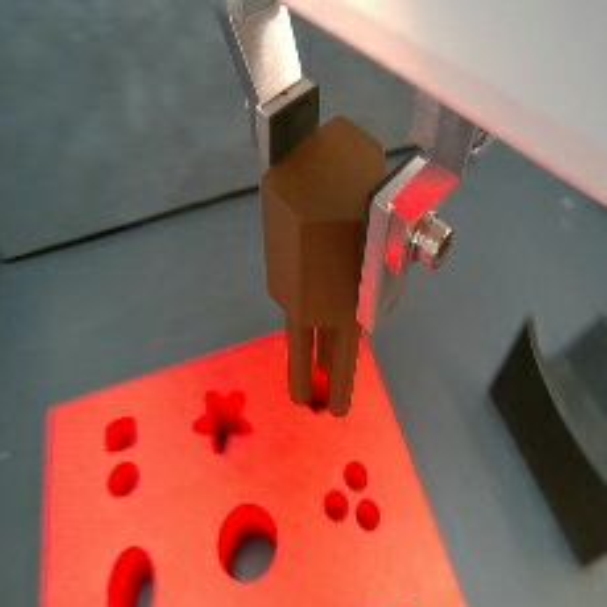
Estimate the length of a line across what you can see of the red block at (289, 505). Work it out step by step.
Physical size ≈ 23.8 cm
Opposite edges: (46, 505), (426, 505)
Apparent size = 426 - 46 = 380 px
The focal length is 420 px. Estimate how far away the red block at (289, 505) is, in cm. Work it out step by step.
Distance from the camera = focal length * physical size / apparent size = 420 * 23.8 / 380 = 26.3 cm
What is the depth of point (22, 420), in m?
0.336
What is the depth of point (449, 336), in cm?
38.0
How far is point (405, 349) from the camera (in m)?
0.373
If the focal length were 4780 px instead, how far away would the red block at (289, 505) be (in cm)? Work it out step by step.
Distance from the camera = focal length * physical size / apparent size = 4780 * 23.8 / 380 = 299.4 cm
